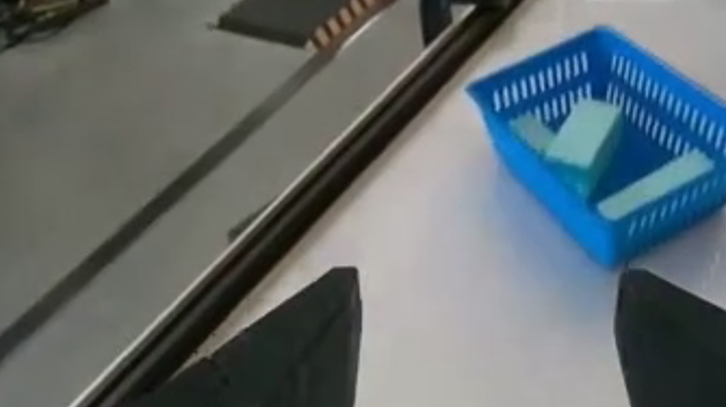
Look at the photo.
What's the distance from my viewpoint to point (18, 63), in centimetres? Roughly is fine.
259
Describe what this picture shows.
A gripper's two dark fingers are over a white table that holds a blue plastic basket with pale green blocks in it, with a grey floor visible beyond the table's edge.
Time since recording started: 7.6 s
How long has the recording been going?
The recording has been going for 7.6 seconds.
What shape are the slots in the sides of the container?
Narrow and elongated
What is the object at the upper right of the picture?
It is a blue plastic basket with slotted sides.
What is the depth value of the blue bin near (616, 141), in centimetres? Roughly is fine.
45
